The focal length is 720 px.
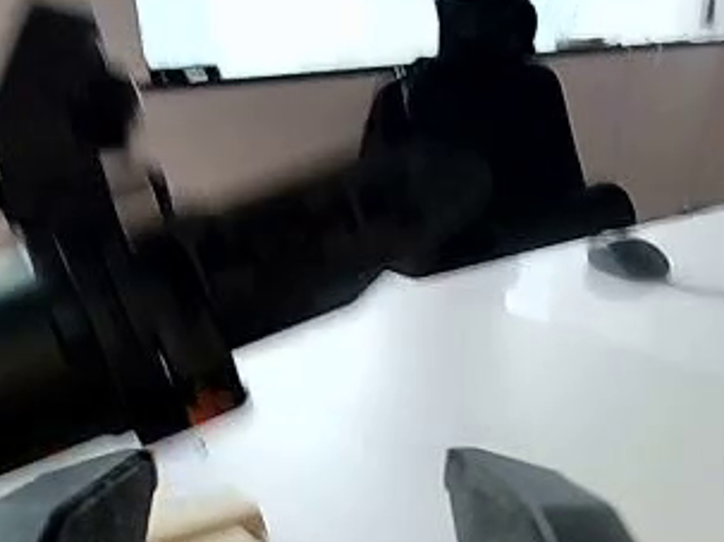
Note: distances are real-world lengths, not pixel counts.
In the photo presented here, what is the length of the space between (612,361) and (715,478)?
186mm

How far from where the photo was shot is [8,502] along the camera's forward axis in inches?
2.88

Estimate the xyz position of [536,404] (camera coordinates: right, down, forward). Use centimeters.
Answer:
(12.9, 9.9, 53.4)

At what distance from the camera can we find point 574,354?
2.054ft

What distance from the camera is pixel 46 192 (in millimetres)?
179

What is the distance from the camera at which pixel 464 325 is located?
0.706m

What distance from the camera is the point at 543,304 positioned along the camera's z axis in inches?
29.88

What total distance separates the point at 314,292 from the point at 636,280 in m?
0.686

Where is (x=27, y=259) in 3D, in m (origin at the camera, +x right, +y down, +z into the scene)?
(-0.080, -0.003, 0.175)

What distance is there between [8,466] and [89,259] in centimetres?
5.2

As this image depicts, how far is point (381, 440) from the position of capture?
489 mm

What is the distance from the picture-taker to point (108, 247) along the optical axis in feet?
0.574

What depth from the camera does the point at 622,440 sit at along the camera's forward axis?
476 millimetres

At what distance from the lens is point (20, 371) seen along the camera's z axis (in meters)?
0.159

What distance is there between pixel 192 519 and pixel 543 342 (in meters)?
0.387

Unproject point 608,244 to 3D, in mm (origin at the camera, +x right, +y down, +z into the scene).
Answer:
(277, -25, 863)
